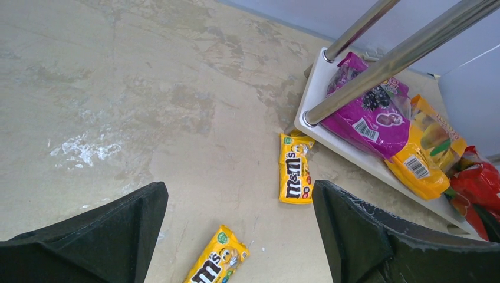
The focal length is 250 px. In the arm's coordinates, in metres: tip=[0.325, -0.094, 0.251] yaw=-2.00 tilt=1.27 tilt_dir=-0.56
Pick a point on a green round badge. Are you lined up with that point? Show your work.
Green round badge: pixel (221, 237)
Spot straight below the gripper: (178, 224)
Offset right in the image ≈ 0.054 m
Offset up in the image ≈ -0.016 m
Image right, in the arm's axes = (cos(yaw), sin(yaw)) = (cos(-2.00), sin(-2.00)) = (-0.416, -0.909)
Image up, in the arm's axes = (-sin(yaw), cos(yaw)) = (0.909, -0.416)
Move = offset right * image right + offset up * image up = 0.054 * (-0.416, -0.909) + (-0.016) * (0.909, -0.416) = (-0.037, -0.042) m
Goal = tip + move = (0.325, -0.094) + (-0.037, -0.042) = (0.288, -0.136) m
Length of the move = sqrt((-0.037)^2 + (-0.042)^2) = 0.056 m
Lined up (within 0.02 m)? 0.056 >= 0.02, so no
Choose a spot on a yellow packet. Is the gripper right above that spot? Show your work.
Yellow packet: pixel (296, 188)
Spot straight below the gripper: (178, 224)
Offset right in the image ≈ 0.179 m
Offset up in the image ≈ 0.065 m
Image right, in the arm's axes = (cos(yaw), sin(yaw)) = (cos(-2.00), sin(-2.00)) = (-0.416, -0.909)
Image up, in the arm's axes = (-sin(yaw), cos(yaw)) = (0.909, -0.416)
Move = offset right * image right + offset up * image up = 0.179 * (-0.416, -0.909) + 0.065 * (0.909, -0.416) = (-0.015, -0.190) m
Goal = tip + move = (0.325, -0.094) + (-0.015, -0.190) = (0.310, -0.284) m
Length of the move = sqrt((-0.015)^2 + (-0.190)^2) = 0.191 m
Lined up (within 0.02 m)? 0.191 >= 0.02, so no
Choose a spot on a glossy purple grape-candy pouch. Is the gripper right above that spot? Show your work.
Glossy purple grape-candy pouch: pixel (370, 122)
Spot straight below the gripper: (178, 224)
Offset right in the image ≈ 0.268 m
Offset up in the image ≈ 0.160 m
Image right, in the arm's axes = (cos(yaw), sin(yaw)) = (cos(-2.00), sin(-2.00)) = (-0.416, -0.909)
Image up, in the arm's axes = (-sin(yaw), cos(yaw)) = (0.909, -0.416)
Move = offset right * image right + offset up * image up = 0.268 * (-0.416, -0.909) + 0.160 * (0.909, -0.416) = (0.034, -0.310) m
Goal = tip + move = (0.325, -0.094) + (0.034, -0.310) = (0.359, -0.404) m
Length of the move = sqrt(0.034^2 + (-0.310)^2) = 0.312 m
Lined up (within 0.02 m)? 0.312 >= 0.02, so no
